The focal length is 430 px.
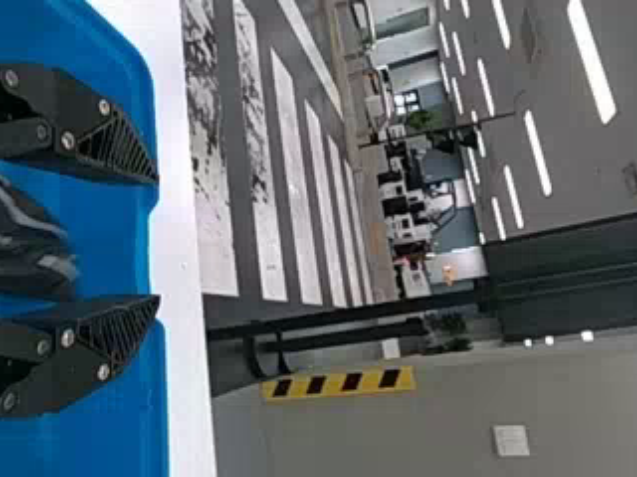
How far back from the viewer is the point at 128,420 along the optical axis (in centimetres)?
26.5

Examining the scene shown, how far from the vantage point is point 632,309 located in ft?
4.505

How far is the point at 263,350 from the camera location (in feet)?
7.781

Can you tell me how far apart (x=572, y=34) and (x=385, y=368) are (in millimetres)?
4062

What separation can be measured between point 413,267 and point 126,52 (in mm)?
9482

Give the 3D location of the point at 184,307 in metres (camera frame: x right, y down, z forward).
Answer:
(-0.139, 0.071, 0.440)

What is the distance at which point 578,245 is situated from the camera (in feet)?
4.639

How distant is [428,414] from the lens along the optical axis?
6.774 feet

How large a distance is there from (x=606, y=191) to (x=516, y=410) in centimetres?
333.1

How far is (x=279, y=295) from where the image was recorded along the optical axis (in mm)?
2847

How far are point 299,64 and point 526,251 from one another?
3.911 m

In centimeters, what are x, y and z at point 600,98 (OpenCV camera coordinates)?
(252.3, -126.4, 397.5)

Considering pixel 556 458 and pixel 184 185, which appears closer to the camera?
pixel 184 185

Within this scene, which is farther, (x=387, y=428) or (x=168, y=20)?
(x=387, y=428)

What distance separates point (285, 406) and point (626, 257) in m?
1.662

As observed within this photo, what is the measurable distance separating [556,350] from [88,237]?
2.180 m

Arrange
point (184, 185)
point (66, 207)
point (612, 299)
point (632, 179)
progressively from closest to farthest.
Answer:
1. point (66, 207)
2. point (184, 185)
3. point (612, 299)
4. point (632, 179)

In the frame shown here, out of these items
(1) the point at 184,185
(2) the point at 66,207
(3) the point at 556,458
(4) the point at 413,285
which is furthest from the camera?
(4) the point at 413,285

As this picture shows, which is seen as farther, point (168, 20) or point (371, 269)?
point (371, 269)

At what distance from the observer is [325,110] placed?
18.500 feet

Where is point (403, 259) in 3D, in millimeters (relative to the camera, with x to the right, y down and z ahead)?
(1831, 456, 9567)

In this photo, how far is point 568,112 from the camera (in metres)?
4.889

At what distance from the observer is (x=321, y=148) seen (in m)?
4.892
